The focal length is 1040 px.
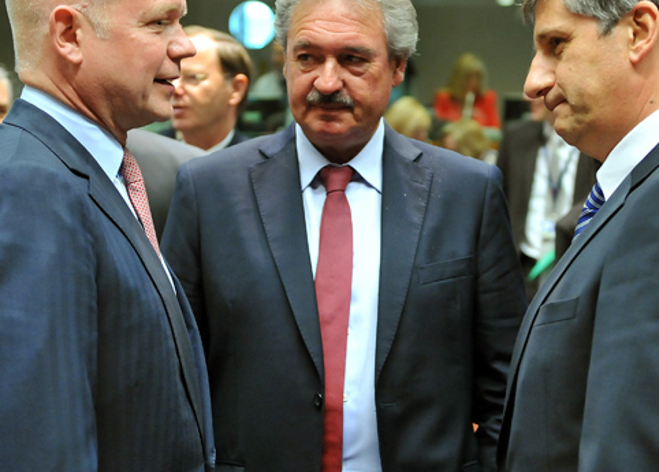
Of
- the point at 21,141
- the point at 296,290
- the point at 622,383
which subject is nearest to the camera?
the point at 622,383

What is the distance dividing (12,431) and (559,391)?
79 cm

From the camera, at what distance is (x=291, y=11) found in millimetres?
2409

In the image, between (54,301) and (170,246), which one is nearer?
(54,301)

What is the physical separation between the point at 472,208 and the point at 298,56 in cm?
53

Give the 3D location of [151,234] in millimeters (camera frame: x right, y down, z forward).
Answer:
(-327, -3, 1910)

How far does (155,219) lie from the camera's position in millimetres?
2878

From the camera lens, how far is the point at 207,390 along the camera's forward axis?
196 centimetres

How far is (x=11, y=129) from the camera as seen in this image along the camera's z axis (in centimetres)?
168

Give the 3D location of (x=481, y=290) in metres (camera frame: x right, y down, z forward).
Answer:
(0.35, 0.12, 2.34)

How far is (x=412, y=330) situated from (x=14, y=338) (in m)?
1.01

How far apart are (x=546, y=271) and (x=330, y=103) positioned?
2.71 metres

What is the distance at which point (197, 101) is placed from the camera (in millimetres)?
3949

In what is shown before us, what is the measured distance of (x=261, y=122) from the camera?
7.51m

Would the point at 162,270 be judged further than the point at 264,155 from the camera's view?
No

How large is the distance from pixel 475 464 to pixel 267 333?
560mm

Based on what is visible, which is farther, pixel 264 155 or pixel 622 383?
pixel 264 155

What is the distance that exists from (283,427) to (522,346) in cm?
74

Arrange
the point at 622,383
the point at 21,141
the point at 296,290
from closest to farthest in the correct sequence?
the point at 622,383
the point at 21,141
the point at 296,290

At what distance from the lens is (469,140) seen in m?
6.69

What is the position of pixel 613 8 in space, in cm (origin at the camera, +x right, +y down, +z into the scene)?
(45, -36, 165)

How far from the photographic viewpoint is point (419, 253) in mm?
2309

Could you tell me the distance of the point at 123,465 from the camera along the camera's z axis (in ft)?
5.36
